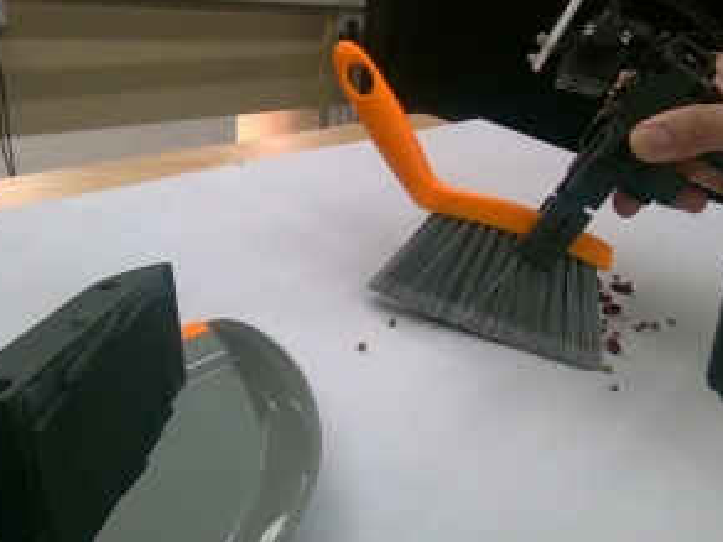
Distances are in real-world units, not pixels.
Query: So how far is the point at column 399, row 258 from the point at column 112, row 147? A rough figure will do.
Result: The estimated distance from the point at column 112, row 147 to the point at column 399, row 258 is 1.5 m.
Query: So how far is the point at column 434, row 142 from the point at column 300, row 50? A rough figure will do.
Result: The estimated distance from the point at column 300, row 50 to the point at column 434, row 142 is 1.3 m.
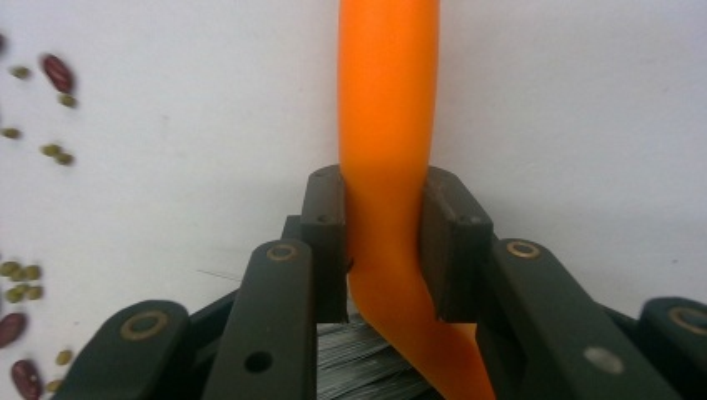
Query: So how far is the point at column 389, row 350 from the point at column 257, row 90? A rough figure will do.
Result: The estimated distance from the point at column 257, row 90 to the point at column 389, row 350 is 0.1 m.
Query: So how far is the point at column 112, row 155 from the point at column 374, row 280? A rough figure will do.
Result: The estimated distance from the point at column 374, row 280 to the point at column 112, row 155 is 0.1 m.
